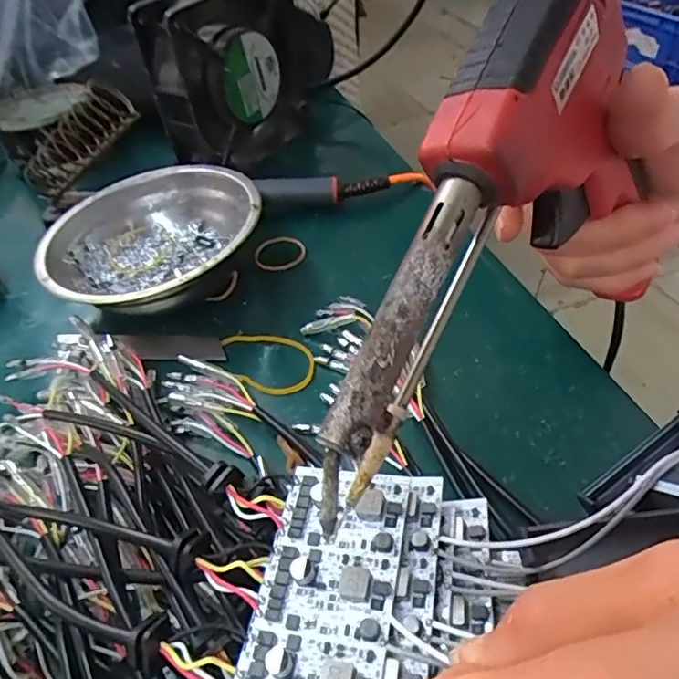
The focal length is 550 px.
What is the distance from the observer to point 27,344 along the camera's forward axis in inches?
12.68

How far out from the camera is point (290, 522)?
17.8 cm

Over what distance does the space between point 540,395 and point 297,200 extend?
207 mm

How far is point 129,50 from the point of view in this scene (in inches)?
20.23

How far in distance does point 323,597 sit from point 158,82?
357 millimetres

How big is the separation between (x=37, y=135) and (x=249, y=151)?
179 millimetres

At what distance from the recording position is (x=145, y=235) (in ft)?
1.207

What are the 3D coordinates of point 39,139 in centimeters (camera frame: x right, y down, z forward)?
(-25.0, -16.7, 45.8)

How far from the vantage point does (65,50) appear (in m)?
0.543

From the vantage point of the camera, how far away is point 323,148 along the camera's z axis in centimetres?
48.7

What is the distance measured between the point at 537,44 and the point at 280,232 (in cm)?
23.2

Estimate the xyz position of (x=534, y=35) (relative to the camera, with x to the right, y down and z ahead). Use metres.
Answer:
(0.055, -0.087, 0.156)

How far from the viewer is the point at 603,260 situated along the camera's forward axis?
231 millimetres

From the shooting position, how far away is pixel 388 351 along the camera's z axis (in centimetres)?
14.7

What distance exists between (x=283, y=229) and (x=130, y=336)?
0.402ft

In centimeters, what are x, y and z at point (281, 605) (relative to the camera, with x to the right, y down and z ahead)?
(-1.7, 7.8, 16.1)

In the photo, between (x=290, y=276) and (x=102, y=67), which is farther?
(x=102, y=67)

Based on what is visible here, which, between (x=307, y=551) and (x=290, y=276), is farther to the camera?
(x=290, y=276)

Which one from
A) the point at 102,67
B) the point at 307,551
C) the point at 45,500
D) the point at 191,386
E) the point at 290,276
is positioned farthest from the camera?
the point at 102,67

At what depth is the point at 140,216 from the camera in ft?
1.207

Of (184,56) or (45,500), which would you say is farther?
(184,56)

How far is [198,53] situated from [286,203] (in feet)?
0.370

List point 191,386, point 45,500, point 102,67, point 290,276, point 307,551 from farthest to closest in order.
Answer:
1. point 102,67
2. point 290,276
3. point 191,386
4. point 45,500
5. point 307,551
